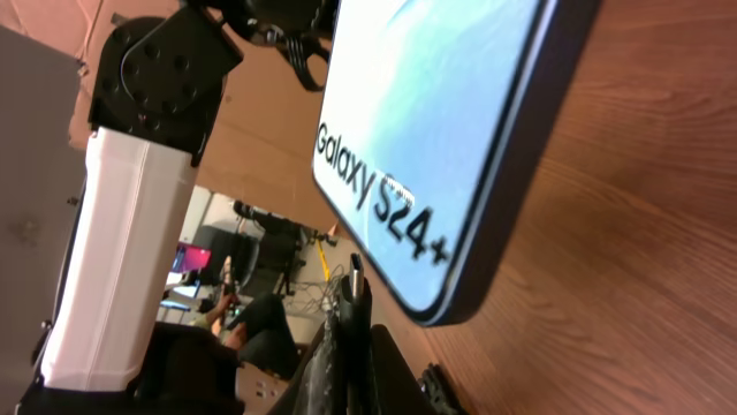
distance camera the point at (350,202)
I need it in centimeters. The camera is 8.0 cm from the point at (350,202).
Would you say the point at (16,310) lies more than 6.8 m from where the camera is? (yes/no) no
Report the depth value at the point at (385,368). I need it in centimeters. 6.9 cm or so.
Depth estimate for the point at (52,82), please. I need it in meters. Maybe 2.965 m.
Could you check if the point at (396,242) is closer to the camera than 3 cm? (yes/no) no
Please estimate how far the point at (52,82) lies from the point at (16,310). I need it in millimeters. Roughly 2037 mm.
